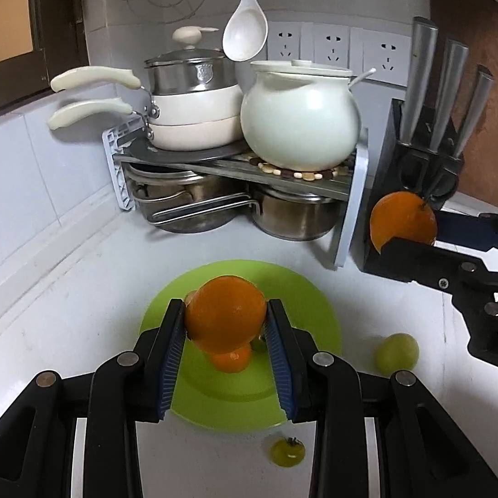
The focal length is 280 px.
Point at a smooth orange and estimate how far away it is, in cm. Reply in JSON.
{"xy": [225, 313], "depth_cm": 10.3}
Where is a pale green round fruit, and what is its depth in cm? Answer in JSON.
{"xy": [396, 352], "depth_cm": 22.3}
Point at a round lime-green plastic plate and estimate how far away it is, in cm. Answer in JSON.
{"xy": [301, 304], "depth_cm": 31.5}
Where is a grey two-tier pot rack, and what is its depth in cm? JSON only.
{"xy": [351, 217], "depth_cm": 30.2}
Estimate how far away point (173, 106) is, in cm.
35.8
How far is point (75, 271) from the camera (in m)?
0.394
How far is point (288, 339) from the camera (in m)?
0.088
